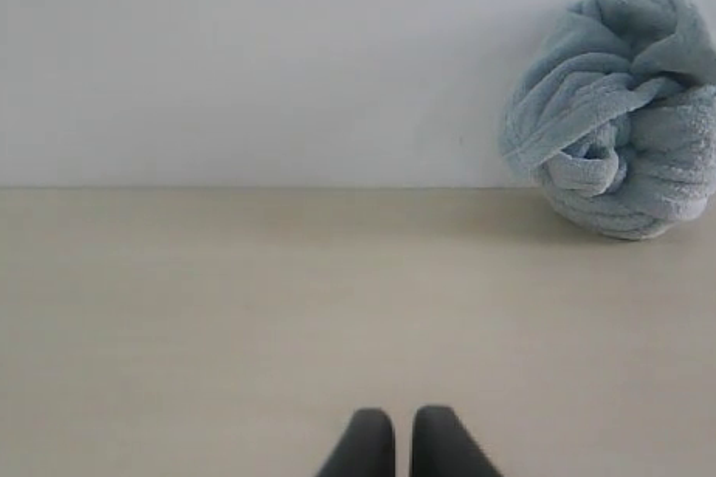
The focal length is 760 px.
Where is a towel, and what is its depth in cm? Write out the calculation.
Position in the image: (623, 113)
Edge pixels: (569, 217), (696, 8)
Span in pixels = √((696 - 569)² + (217 - 8)²) = 245 px
Physical span ≈ 17.4 cm
Depth = focal length · physical span / span in pixels = 760 · 17.4 / 245 = 54.0 cm
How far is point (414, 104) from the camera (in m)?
0.65
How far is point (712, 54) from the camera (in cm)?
49.2
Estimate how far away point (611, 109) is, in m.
0.51
